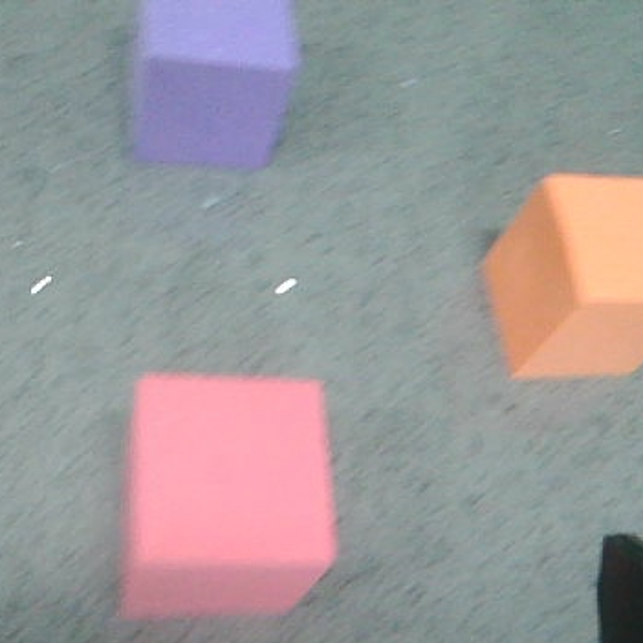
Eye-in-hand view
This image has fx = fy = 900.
### With the camera held level facing south, which way from centre lies the purple cube at pixel (217, 63), east or west?
East

### If you index the photo as a matrix with rows counted from the top, does the orange cube at pixel (596, 275) sit in a later row than the red-pink cube at pixel (229, 493)?
No

### Is a leftward sweep from the image centre the one that risks meeting the orange cube at pixel (596, 275)?
No

### Exchanging the orange cube at pixel (596, 275) with the purple cube at pixel (217, 63), does the purple cube at pixel (217, 63) travel toward the image's right or left side?
Right

